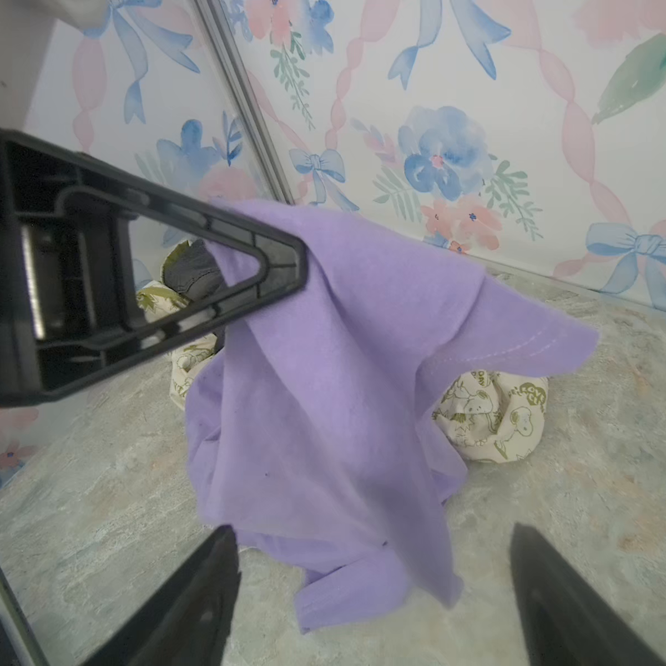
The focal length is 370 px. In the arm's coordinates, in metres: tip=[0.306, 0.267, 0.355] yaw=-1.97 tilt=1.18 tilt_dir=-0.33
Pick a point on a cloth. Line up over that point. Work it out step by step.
Cloth: at (353, 384)
Spot straight below the gripper: (434, 639)
Offset right in the picture ~ -0.006 m
Offset up in the picture ~ 0.044 m
Picture right, in the arm's axes = (cos(yaw), sin(yaw)) = (cos(-1.97), sin(-1.97)) = (-0.389, -0.921)
Picture up, in the arm's axes = (-sin(yaw), cos(yaw)) = (0.921, -0.389)
Move = offset right * picture right + offset up * picture up = -0.006 * (-0.389, -0.921) + 0.044 * (0.921, -0.389) = (0.043, -0.012) m
Goal = tip + move = (0.306, 0.267) + (0.043, -0.012) = (0.349, 0.255) m
Length of the move = sqrt(0.043**2 + (-0.012)**2) = 0.045 m
Lined up before the move (within 0.02 m)? 0.045 >= 0.02, so no
